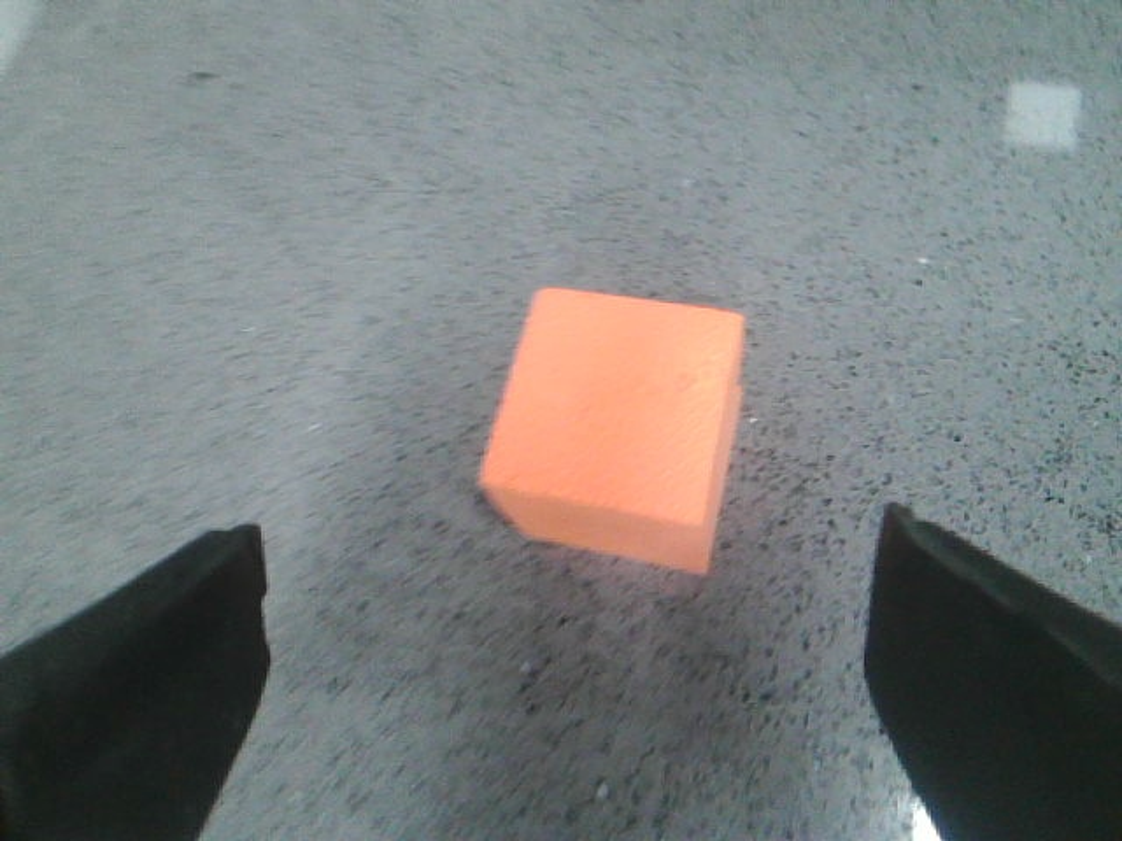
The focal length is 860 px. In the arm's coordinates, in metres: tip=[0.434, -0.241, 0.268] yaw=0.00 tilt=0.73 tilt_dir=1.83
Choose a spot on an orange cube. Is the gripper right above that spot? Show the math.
Orange cube: pixel (614, 430)
Where the gripper would land: (653, 671)
Error right in the picture ≈ -0.004 m
Error up in the picture ≈ 0.056 m
Picture right, in the arm's axes = (cos(yaw), sin(yaw)) = (cos(0.00), sin(0.00)) = (1.000, 0.000)
Picture up, in the arm's axes = (-sin(yaw), cos(yaw)) = (0.000, 1.000)
Move = error right × picture right + error up × picture up = -0.004 × (1.000, 0.000) + 0.056 × (0.000, 1.000) = (-0.004, 0.056) m
Target = tip + move = (0.434, -0.241) + (-0.004, 0.056) = (0.430, -0.185) m
Distance to move = √((-0.004)² + 0.056²) = 0.056 m
Lined up (within 0.02 m)? 0.056 ≥ 0.02, so no
